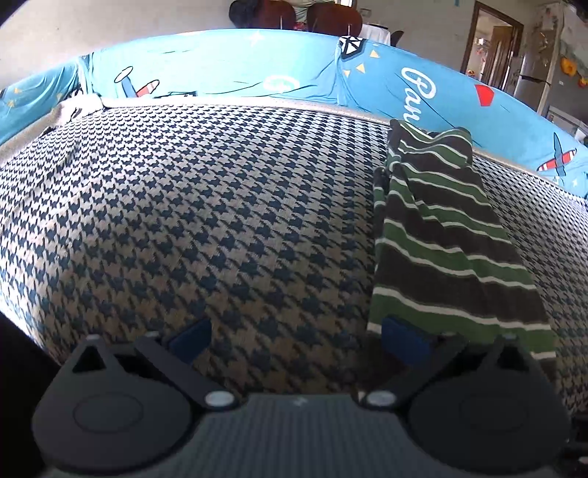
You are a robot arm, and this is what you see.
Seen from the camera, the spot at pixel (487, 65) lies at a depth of 2957 mm.
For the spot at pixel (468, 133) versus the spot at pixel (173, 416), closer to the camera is the spot at pixel (173, 416).
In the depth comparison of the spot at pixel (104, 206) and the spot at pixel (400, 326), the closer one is the spot at pixel (400, 326).
